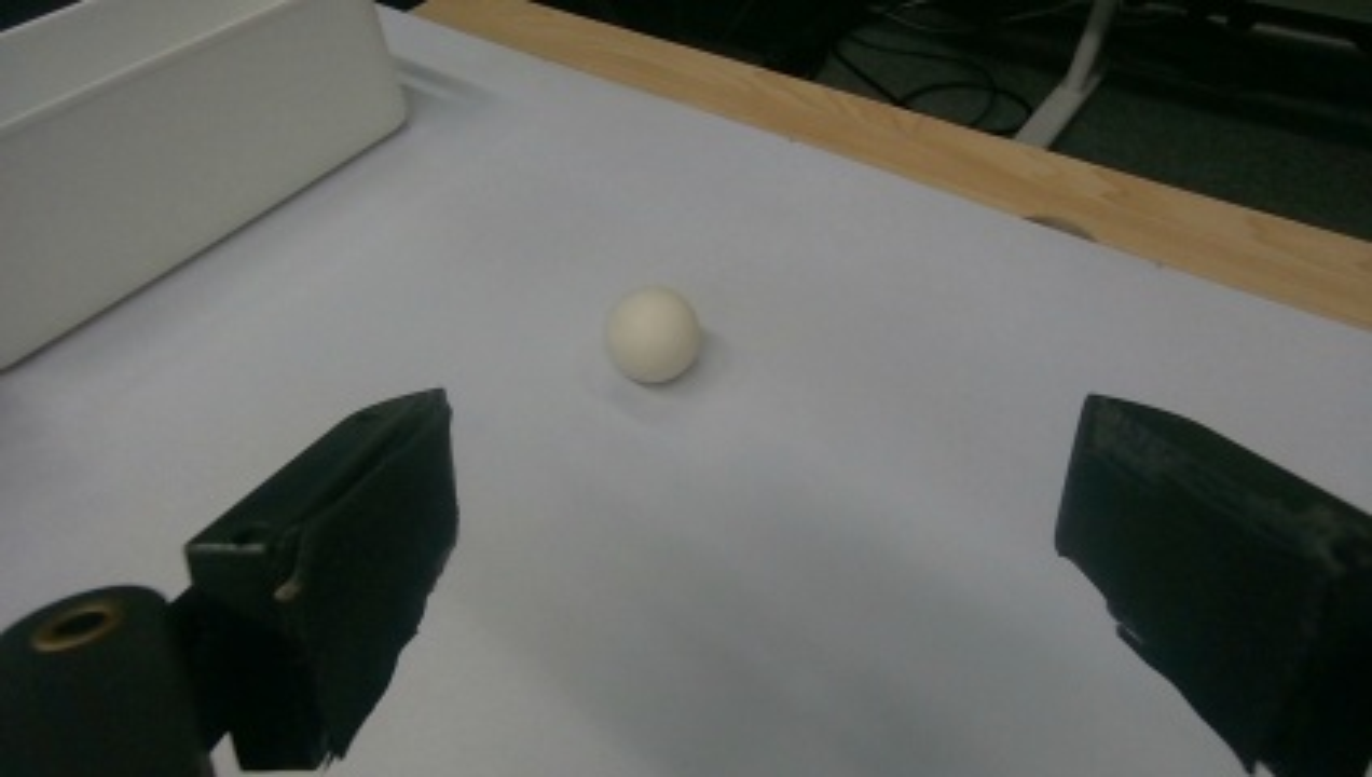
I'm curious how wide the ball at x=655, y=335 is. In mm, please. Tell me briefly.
Around 40 mm across.
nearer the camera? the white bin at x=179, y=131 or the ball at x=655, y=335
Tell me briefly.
the ball
